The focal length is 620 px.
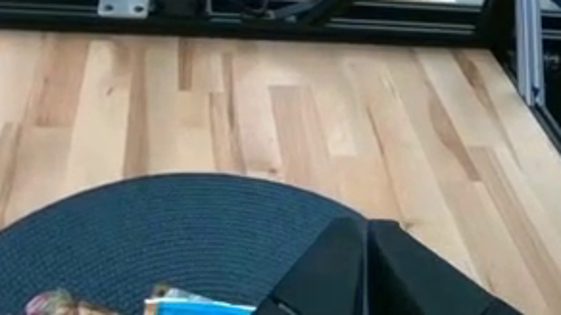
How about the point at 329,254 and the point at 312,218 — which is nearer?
the point at 329,254

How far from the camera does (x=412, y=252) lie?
9.0 centimetres

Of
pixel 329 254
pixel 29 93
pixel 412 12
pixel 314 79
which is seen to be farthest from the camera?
pixel 412 12

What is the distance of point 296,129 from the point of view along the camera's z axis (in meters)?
0.568

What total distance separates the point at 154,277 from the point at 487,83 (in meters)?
0.422

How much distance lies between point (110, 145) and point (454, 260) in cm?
29.4

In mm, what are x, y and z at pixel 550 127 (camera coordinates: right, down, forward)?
(273, -30, 615)

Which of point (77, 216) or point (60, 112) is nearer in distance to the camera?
point (77, 216)

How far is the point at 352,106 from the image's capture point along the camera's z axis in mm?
606

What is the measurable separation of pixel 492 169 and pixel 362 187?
0.130 m

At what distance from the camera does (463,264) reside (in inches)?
18.60

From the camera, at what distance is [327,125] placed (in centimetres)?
57.8

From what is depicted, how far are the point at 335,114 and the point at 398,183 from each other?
101mm

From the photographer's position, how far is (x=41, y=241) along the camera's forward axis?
0.438 meters

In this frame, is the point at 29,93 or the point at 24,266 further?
the point at 29,93

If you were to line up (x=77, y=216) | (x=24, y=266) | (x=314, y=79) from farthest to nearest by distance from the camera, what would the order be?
(x=314, y=79) > (x=77, y=216) > (x=24, y=266)

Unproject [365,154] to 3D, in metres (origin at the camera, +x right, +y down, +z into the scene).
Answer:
(0.077, -0.003, 0.554)

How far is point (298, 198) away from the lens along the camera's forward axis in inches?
19.65

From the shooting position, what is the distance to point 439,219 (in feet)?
1.655

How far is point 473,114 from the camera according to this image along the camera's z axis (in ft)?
2.031

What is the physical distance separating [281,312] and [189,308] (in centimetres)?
33.7

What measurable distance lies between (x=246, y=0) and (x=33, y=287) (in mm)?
402

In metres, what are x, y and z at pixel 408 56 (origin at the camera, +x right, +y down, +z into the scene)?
(0.143, -0.113, 0.686)
